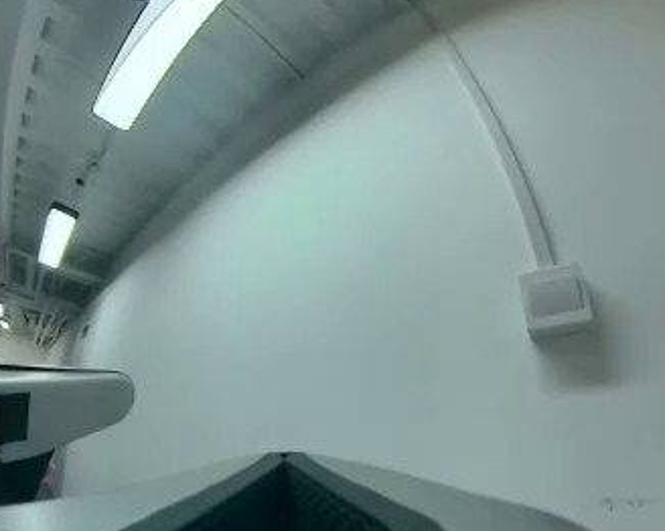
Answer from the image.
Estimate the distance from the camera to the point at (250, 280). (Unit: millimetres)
877mm
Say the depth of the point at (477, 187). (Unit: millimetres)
546mm
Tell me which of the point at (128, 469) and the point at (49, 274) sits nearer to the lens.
The point at (128, 469)
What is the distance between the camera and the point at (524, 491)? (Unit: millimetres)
310mm
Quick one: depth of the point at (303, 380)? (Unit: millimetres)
608mm
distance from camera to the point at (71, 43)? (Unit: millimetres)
950mm
